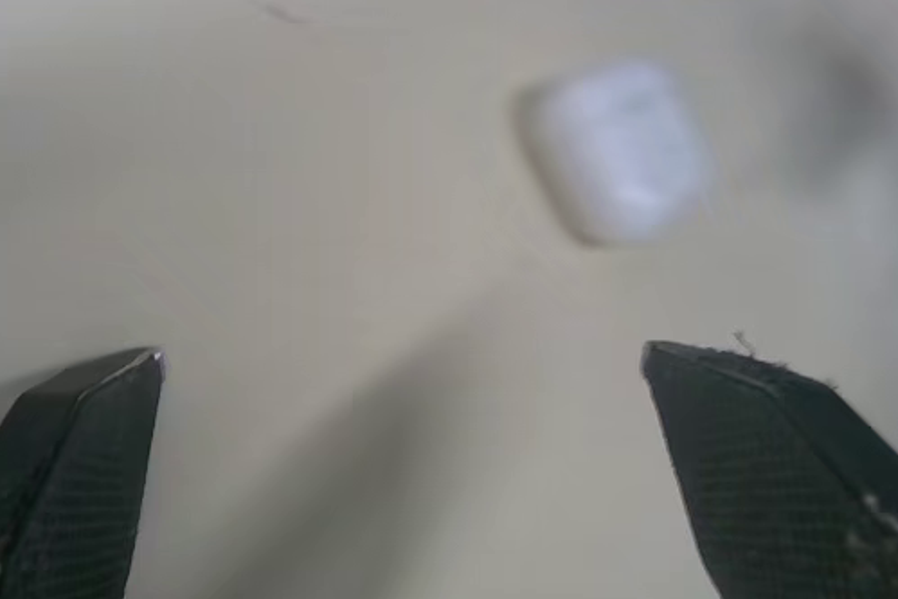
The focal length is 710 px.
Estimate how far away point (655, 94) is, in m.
0.194
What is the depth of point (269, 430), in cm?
12.2
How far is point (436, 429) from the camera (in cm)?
14.1
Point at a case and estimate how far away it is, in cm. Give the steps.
Location: (618, 150)
Endpoints: (580, 73), (658, 237)
Apparent span = √((658 − 580)² + (237 − 73)²) = 182 px
Actual span ≈ 4.7 cm
Distance from the camera = focal length × actual span / apparent span = 710 × 4.7 / 182 = 18.3 cm
